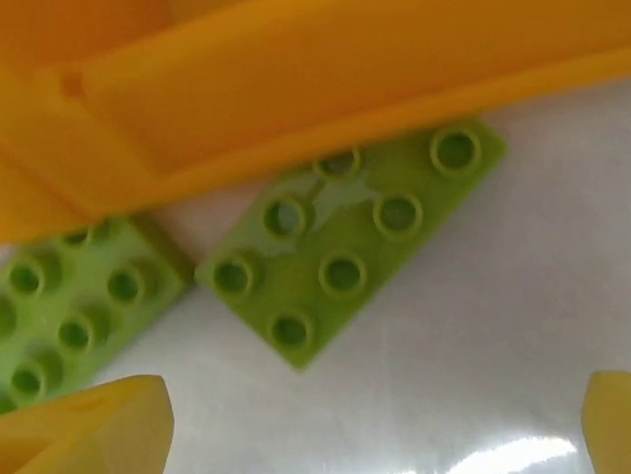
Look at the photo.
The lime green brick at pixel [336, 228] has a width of 28 mm.
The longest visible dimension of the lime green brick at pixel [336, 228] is 54 mm.
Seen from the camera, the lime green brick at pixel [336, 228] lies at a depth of 107 mm.
